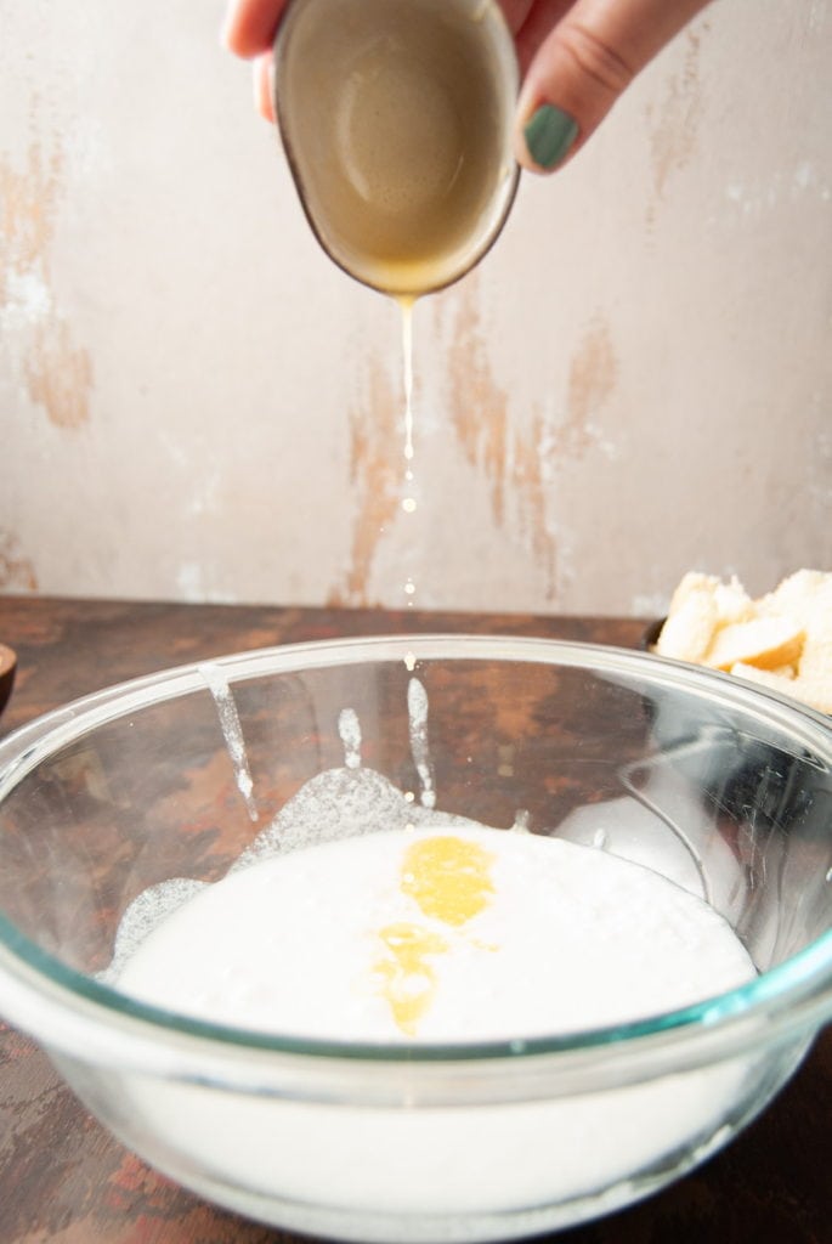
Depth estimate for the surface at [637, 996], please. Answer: 36.8 centimeters
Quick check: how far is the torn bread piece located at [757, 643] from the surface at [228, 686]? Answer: 22.3 centimeters
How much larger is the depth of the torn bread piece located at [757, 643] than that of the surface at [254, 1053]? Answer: 29.5 centimeters
